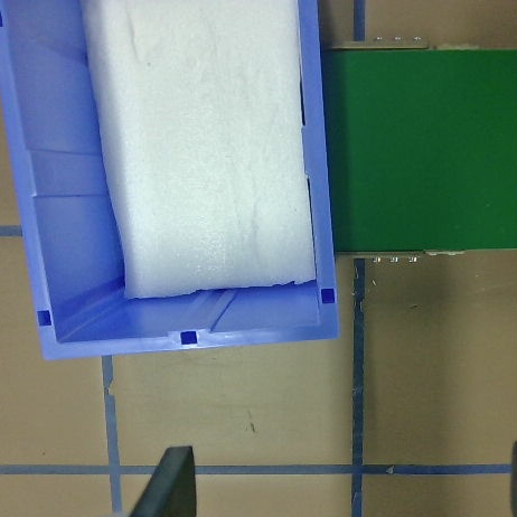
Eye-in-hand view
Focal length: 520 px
1. how far is the blue plastic bin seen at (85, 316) off the gripper centerline, left or right (cm)? Round it. Tell me briefly.
Best guess: 18 cm left.
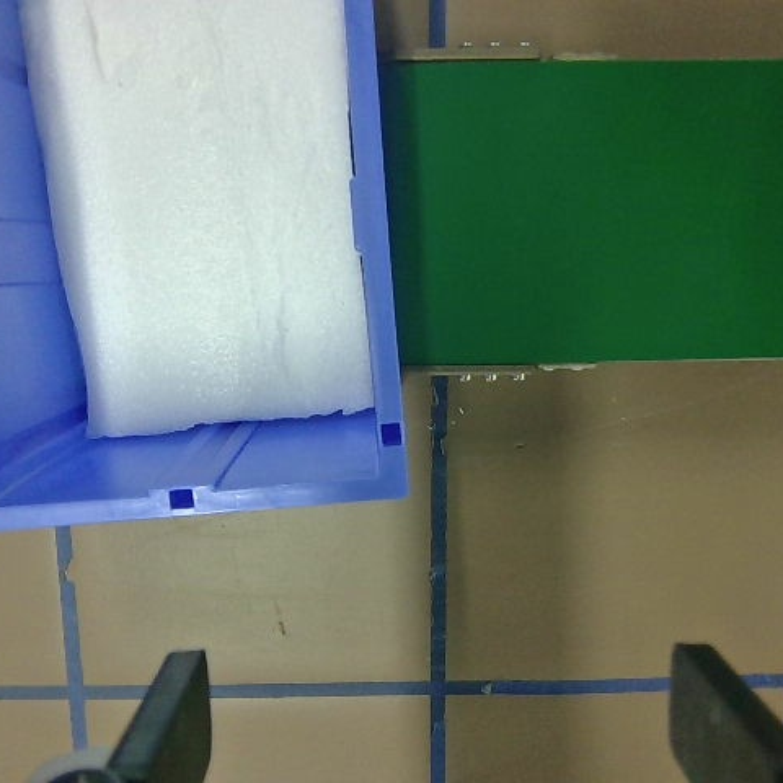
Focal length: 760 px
2. how far is the blue plastic bin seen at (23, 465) off the gripper centerline, left or right (cm)? Round it. Tell me briefly.
Best guess: 19 cm left.
